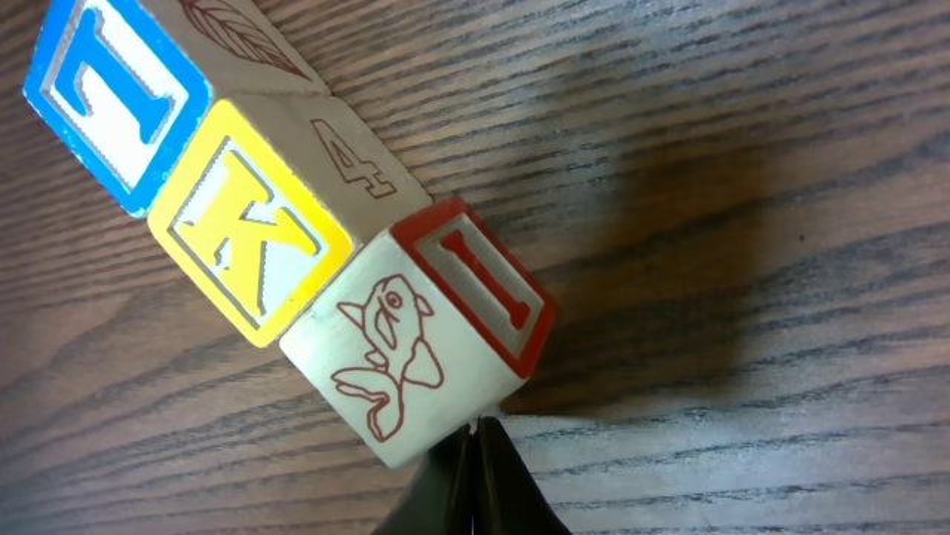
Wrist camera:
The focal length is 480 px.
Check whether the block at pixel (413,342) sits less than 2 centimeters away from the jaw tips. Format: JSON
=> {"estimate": false}
